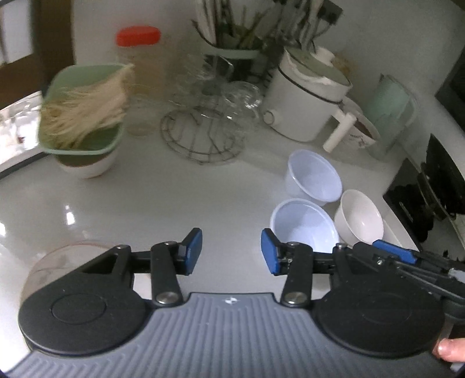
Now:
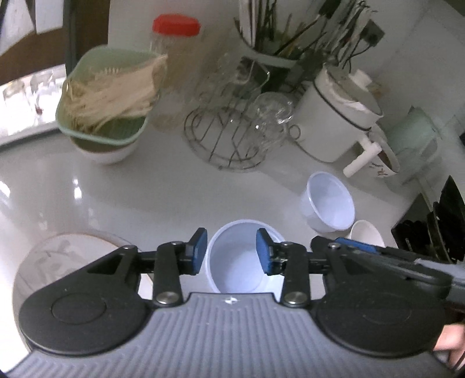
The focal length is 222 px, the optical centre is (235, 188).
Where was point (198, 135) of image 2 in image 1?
[174, 136]
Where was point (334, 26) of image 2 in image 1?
[291, 11]
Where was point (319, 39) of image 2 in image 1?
[278, 26]
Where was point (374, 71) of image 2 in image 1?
[338, 48]
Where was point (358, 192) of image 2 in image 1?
[342, 165]
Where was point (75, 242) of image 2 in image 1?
[72, 254]
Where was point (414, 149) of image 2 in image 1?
[390, 114]
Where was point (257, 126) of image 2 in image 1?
[229, 117]
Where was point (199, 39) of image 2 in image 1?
[161, 45]
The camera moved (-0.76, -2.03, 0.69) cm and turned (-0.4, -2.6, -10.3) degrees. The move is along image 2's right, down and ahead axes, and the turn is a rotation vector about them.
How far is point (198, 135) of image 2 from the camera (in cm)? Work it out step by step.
In image 1: (174, 136)
Lens distortion: small
Corrected for the turn = (174, 136) rotated by (0.4, 2.6, 10.3) degrees = (195, 126)
Parallax in y = 126 − 135 = -9 px, too small to triangulate
Depth ≈ 39.6 cm
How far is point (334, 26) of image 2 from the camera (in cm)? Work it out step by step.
In image 1: (291, 11)
Lens distortion: too large to triangulate
Depth ≈ 41.6 cm
